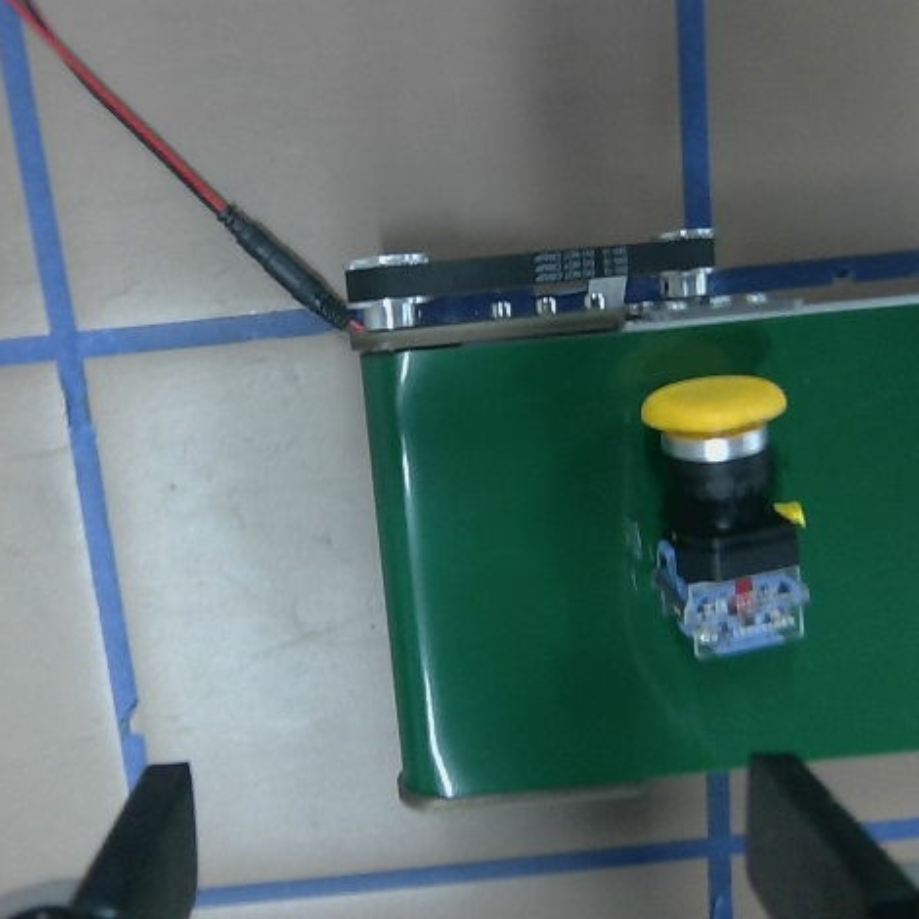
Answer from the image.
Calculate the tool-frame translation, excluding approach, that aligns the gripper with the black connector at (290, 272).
It's 5.1 centimetres left and 10.3 centimetres up in the gripper's frame.

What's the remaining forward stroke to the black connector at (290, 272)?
Around 18.3 centimetres to go.

